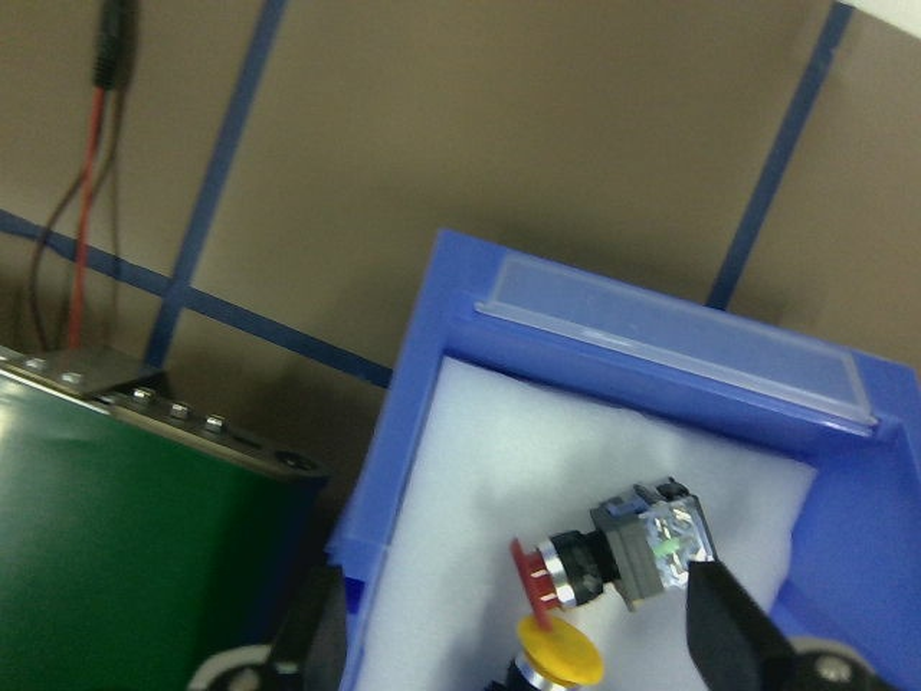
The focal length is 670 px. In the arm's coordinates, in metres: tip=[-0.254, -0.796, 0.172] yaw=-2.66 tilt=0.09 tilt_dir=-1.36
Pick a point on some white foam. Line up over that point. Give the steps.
White foam: pixel (515, 459)
Going straight down, the gripper lands at: (485, 471)
Gap right in the picture ≈ 0.013 m
Gap up in the picture ≈ 0.005 m
Picture right, in the arm's axes = (cos(yaw), sin(yaw)) = (cos(-2.66), sin(-2.66)) = (-0.886, -0.463)
Picture up, in the arm's axes = (-sin(yaw), cos(yaw)) = (0.463, -0.886)
Move = gap right · picture right + gap up · picture up = 0.013 · (-0.886, -0.463) + 0.005 · (0.463, -0.886) = (-0.009, -0.010) m
Goal = tip + move = (-0.254, -0.796) + (-0.009, -0.010) = (-0.263, -0.806) m
Distance to move = √((-0.009)² + (-0.010)²) = 0.013 m
Lined up before moving (within 0.02 m)? 0.013 < 0.02, so yes
